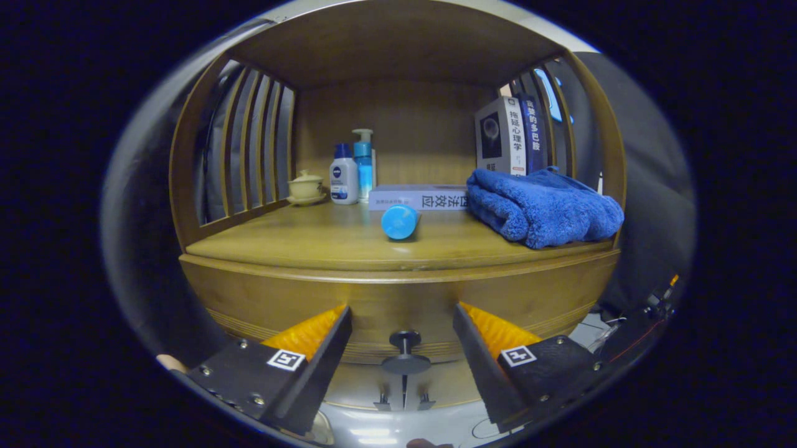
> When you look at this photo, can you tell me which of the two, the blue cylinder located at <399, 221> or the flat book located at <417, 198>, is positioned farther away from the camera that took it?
flat book
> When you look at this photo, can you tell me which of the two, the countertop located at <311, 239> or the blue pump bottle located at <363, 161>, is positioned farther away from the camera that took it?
blue pump bottle
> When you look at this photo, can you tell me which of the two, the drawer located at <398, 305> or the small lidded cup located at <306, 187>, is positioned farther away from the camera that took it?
small lidded cup
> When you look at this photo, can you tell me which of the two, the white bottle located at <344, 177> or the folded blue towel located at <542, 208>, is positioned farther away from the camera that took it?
white bottle
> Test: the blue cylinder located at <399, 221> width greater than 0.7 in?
Yes.
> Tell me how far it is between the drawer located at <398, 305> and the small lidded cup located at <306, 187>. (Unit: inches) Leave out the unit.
13.7
